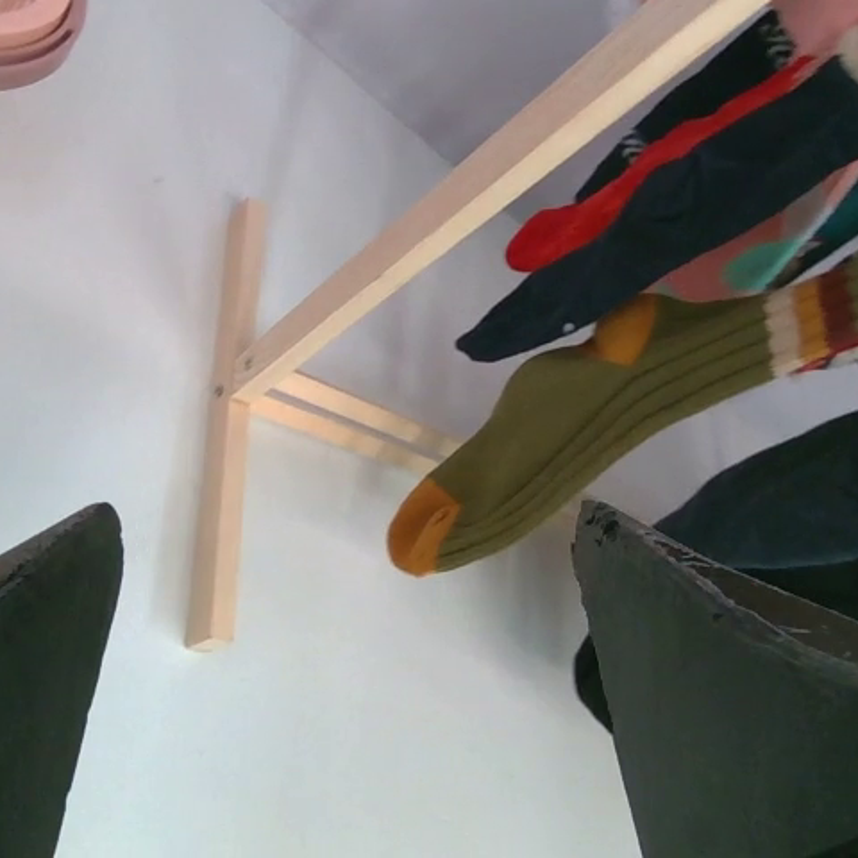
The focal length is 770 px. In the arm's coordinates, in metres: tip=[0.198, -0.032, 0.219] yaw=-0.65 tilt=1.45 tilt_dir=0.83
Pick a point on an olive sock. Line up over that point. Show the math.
Olive sock: pixel (594, 385)
Spot straight below the gripper: (3, 702)
Gap right in the picture ≈ 0.175 m
Gap up in the picture ≈ 0.130 m
Picture right, in the arm's axes = (cos(yaw), sin(yaw)) = (cos(-0.65), sin(-0.65)) = (0.796, -0.605)
Picture up, in the arm's axes = (-sin(yaw), cos(yaw)) = (0.605, 0.796)
Move = gap right × picture right + gap up × picture up = 0.175 × (0.796, -0.605) + 0.130 × (0.605, 0.796) = (0.218, -0.002) m
New position = tip + move = (0.198, -0.032) + (0.218, -0.002) = (0.416, -0.034) m
Distance to move = √(0.218² + (-0.002)²) = 0.218 m
Lined up before the move (within 0.02 m)? 0.218 ≥ 0.02, so no
